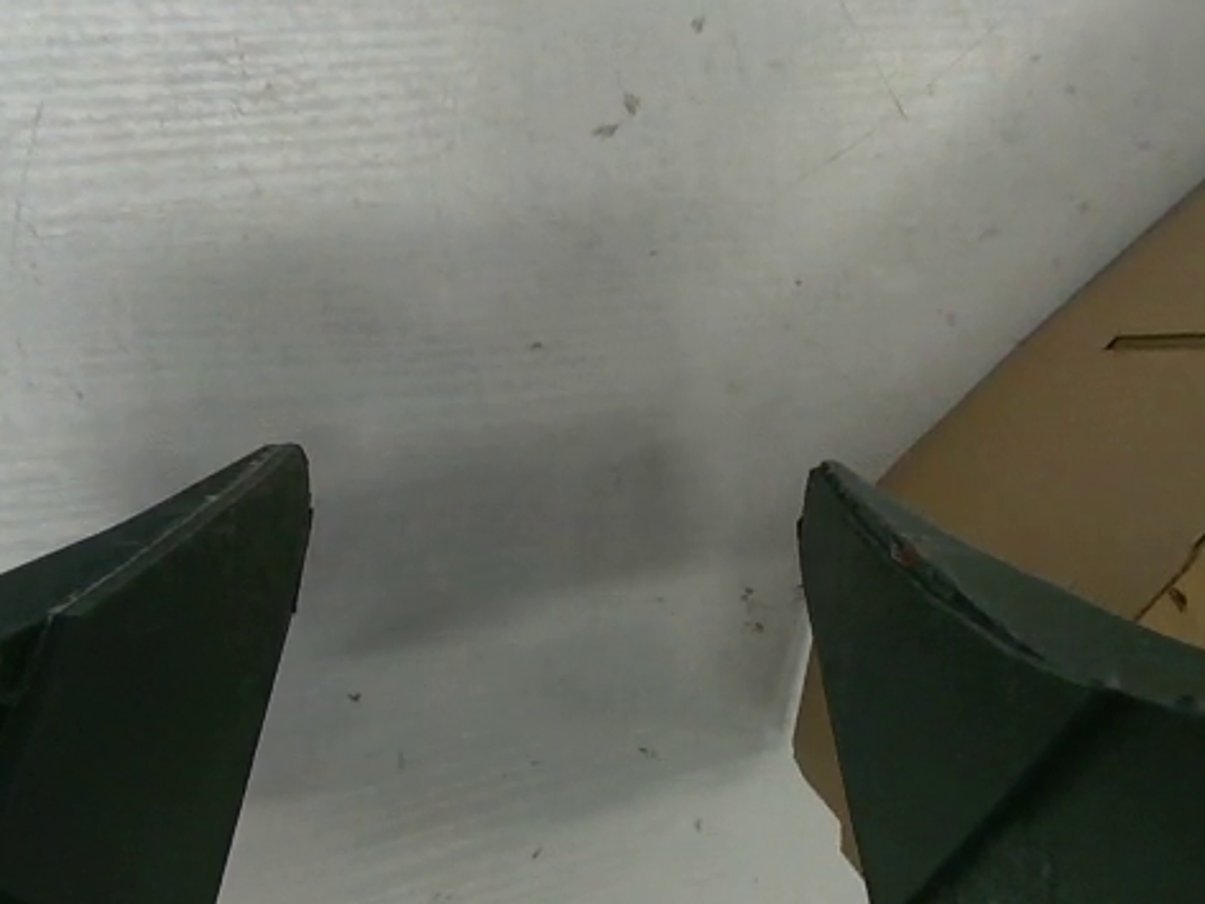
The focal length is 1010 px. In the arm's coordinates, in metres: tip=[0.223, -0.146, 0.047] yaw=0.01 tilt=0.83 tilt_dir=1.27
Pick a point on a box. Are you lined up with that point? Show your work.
Box: at (1183, 453)
Where the gripper would land if lowered straight down: (499, 435)
Gap right in the image ~ 0.093 m
Gap up in the image ~ 0.003 m
Image right, in the arm's axes = (cos(yaw), sin(yaw)) = (cos(0.01), sin(0.01)) = (1.000, 0.010)
Image up, in the arm's axes = (-sin(yaw), cos(yaw)) = (-0.010, 1.000)
Move = gap right * image right + gap up * image up = 0.093 * (1.000, 0.010) + 0.003 * (-0.010, 1.000) = (0.093, 0.004) m
Target = tip + move = (0.223, -0.146) + (0.093, 0.004) = (0.316, -0.142) m
Distance to move = sqrt(0.093**2 + 0.004**2) = 0.093 m
Lined up (within 0.02 m)? 0.093 >= 0.02, so no
